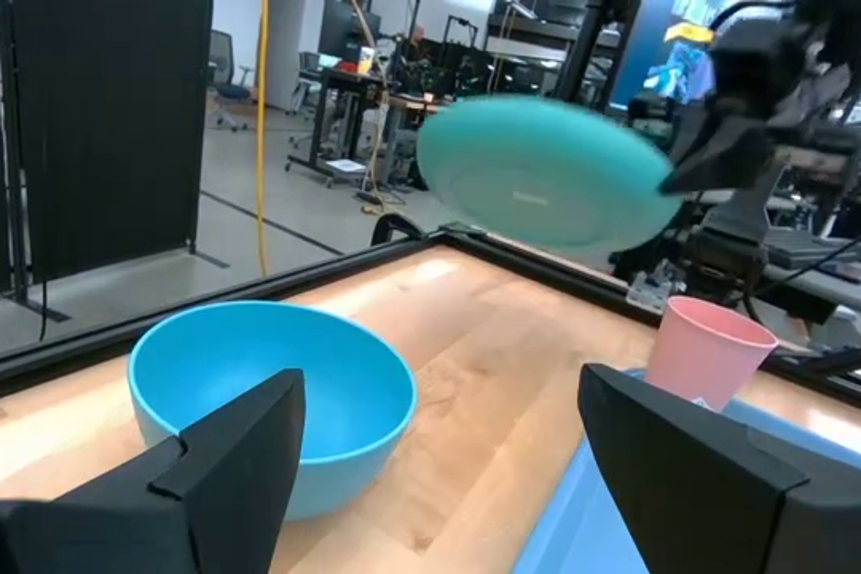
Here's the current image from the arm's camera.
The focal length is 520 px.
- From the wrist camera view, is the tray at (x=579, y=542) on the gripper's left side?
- no
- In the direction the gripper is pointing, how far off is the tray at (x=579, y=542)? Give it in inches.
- 5.8 inches in the pointing direction.
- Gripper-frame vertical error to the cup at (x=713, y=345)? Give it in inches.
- The up/down offset of the cup at (x=713, y=345) from the tool axis, in gripper coordinates, is 4.7 inches down.
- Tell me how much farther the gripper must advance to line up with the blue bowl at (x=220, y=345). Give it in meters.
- I'd say 0.205 meters.
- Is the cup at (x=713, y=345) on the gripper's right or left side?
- My answer: right.
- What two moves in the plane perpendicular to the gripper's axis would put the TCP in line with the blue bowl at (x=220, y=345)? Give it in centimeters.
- In the gripper frame, pointing the fingers straight at the blue bowl at (x=220, y=345) calls for a shift of 12.1 centimeters to the left and 9.1 centimeters down.
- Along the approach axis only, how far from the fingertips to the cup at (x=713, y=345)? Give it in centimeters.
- 26.4 centimeters.
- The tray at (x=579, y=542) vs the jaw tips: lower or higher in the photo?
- In the photo, the tray at (x=579, y=542) appears lower than the jaw tips.
